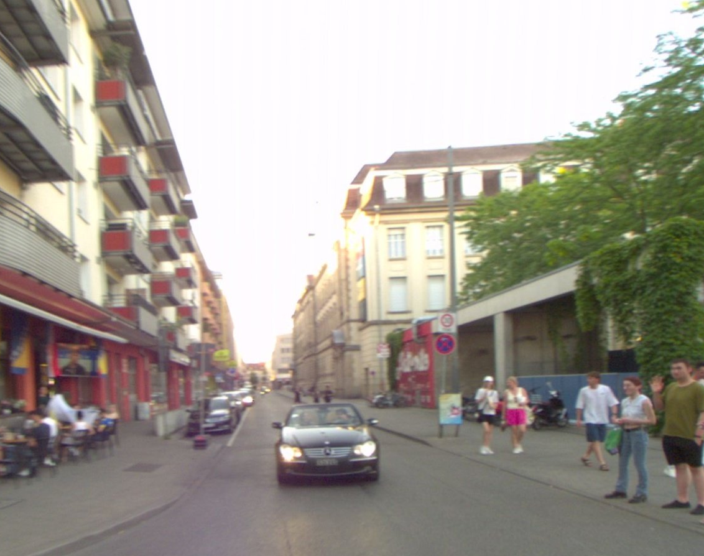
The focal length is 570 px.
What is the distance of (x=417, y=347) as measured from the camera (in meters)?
36.5

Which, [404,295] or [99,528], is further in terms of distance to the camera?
[404,295]

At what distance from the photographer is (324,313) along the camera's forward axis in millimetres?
80473

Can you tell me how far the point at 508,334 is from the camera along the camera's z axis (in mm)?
24220

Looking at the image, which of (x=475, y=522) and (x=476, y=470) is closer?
(x=475, y=522)

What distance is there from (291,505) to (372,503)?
1187 mm

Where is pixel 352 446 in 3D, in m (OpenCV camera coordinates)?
(-0.01, 2.69, 9.07)

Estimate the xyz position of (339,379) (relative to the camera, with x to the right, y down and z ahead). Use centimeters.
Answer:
(-168, 1087, 6228)

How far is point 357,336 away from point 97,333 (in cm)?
4388

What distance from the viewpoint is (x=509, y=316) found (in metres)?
24.3

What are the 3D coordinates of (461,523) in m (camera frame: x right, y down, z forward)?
(1.33, 3.03, 7.02)

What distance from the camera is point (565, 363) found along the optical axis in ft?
72.9

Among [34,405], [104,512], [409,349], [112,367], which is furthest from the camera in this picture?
[409,349]

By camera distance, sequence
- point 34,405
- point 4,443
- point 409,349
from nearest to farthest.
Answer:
point 4,443, point 34,405, point 409,349

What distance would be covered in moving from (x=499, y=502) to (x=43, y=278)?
366 inches

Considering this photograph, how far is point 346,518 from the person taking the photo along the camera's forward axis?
7172 mm

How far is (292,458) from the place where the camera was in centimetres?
916

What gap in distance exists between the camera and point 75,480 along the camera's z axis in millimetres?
9852

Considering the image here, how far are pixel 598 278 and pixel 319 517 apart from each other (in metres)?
13.1

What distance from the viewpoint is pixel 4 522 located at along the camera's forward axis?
20.6 feet

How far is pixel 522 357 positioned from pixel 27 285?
1963cm

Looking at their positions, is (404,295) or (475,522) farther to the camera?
(404,295)

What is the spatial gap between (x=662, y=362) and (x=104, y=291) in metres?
17.2
